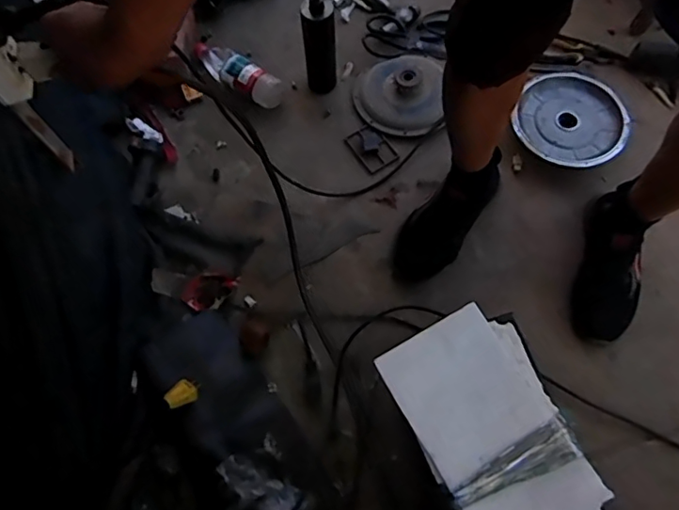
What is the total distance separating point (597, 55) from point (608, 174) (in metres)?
0.255

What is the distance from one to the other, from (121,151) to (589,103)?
34.55 inches

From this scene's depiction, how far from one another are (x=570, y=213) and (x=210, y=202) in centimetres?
63.4

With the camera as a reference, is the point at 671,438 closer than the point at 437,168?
Yes

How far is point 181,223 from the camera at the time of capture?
92.2 cm

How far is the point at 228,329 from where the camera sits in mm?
867

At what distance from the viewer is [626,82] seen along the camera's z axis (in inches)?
40.64

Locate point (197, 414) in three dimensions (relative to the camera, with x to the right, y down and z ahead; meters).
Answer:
(-0.212, 0.238, 0.801)

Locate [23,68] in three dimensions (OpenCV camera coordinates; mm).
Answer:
(-296, -175, 501)

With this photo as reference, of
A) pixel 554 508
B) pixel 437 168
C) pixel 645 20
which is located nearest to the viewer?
pixel 554 508

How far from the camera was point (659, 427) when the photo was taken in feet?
2.587

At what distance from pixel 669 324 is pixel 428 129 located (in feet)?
1.707

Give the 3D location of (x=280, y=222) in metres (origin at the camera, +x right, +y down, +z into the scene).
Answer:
(-0.104, -0.058, 0.950)

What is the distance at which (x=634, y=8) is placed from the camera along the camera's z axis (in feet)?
3.510

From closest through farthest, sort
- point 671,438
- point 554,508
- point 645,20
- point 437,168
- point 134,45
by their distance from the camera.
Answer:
point 134,45 → point 554,508 → point 671,438 → point 437,168 → point 645,20

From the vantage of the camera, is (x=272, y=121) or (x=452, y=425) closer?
(x=452, y=425)

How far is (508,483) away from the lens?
0.648 metres

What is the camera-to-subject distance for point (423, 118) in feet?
3.315

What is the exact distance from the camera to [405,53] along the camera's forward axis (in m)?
1.077

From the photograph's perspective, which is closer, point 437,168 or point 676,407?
point 676,407

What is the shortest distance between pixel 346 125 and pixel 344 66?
0.129 m

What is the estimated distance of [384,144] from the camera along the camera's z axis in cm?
100.2

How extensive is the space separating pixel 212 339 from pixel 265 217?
23.4 cm
